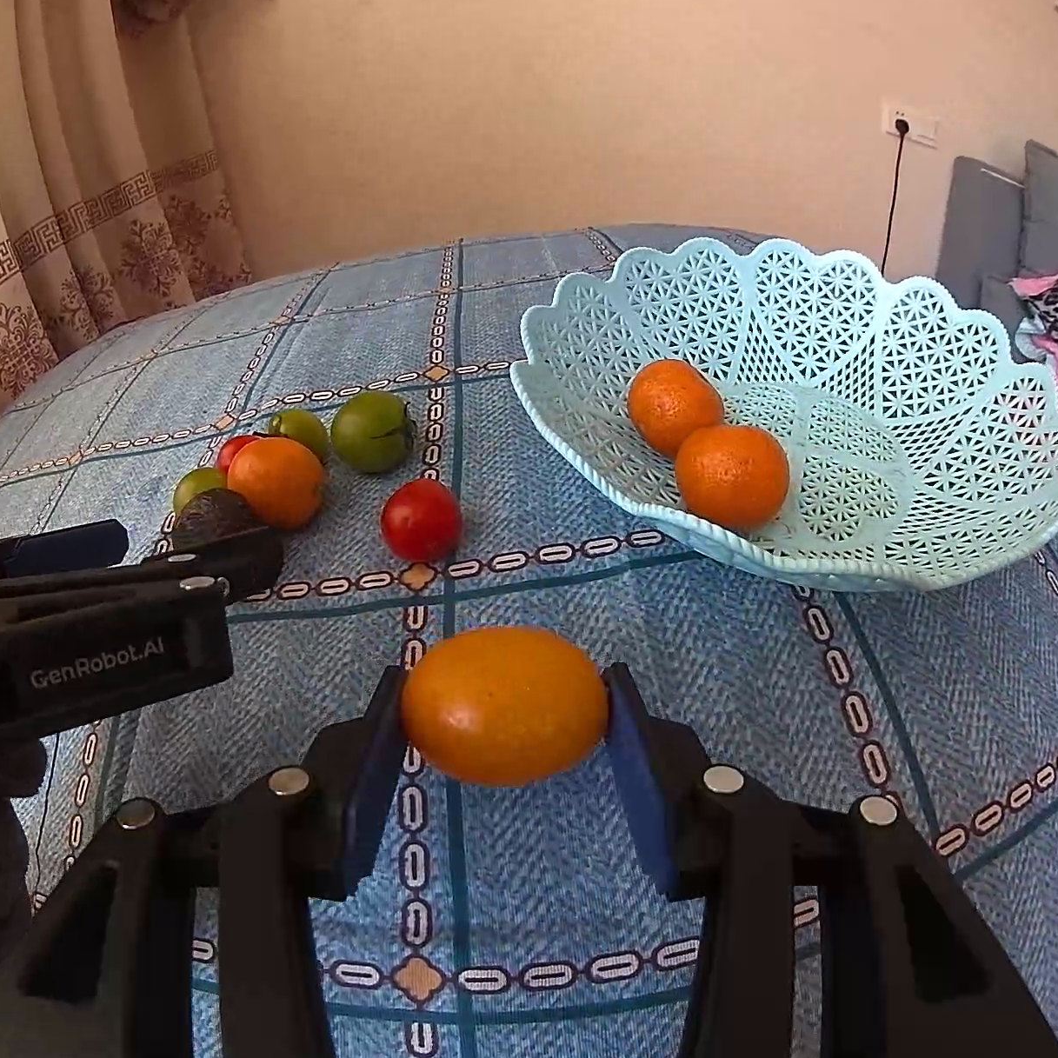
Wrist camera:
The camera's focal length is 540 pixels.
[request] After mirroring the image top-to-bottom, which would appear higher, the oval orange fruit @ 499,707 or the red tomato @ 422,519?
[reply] the oval orange fruit
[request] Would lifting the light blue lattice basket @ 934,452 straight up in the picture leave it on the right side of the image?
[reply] yes
